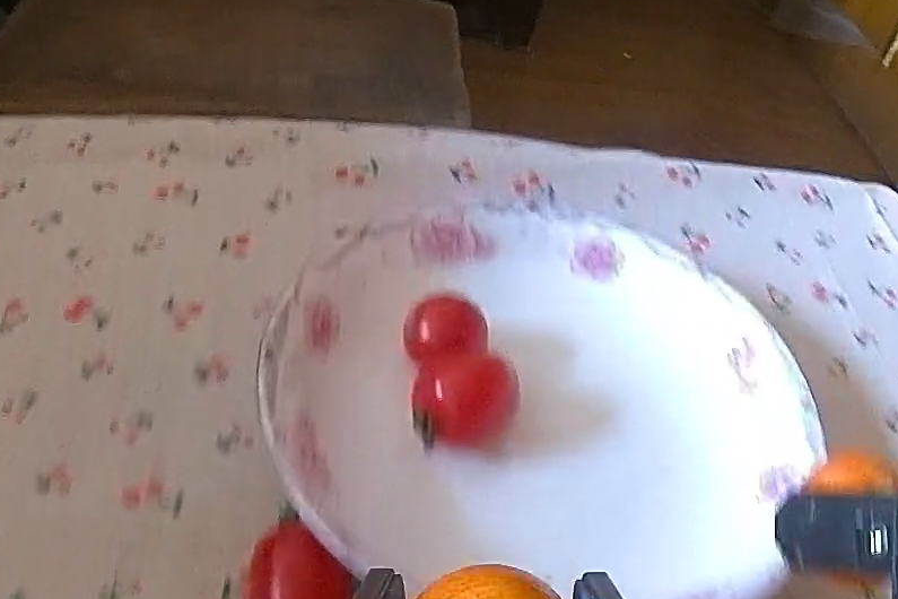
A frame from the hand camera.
In a 1x2 grid whose cells are indexed by decreasing x, which cell contains the white flowered plate at column 656, row 442, column 1 or column 0? Answer in JSON.
=> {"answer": "column 0"}
When the white flowered plate at column 656, row 442 is dragged toward the photo's centre, which side of it leads, right or left? Answer in JSON.
=> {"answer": "left"}
With a barrier placed midway between the red fruit at column 293, row 574 and the red tomato at column 462, row 401, which side of it in the image, right or left, would the arm reach to grab the red tomato at column 462, row 401? Answer in JSON.
=> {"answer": "right"}
Trimming the image from the bottom edge upward, which of the red fruit at column 293, row 574 or the red tomato at column 462, row 401 stays visible longer? Answer in JSON.
=> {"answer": "the red tomato"}
If the red tomato at column 462, row 401 and the red fruit at column 293, row 574 traded places in a tray, with the red fruit at column 293, row 574 moving to where the red tomato at column 462, row 401 is, which way in the image would the red fruit at column 293, row 574 move, left or right? Answer in JSON.
=> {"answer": "right"}
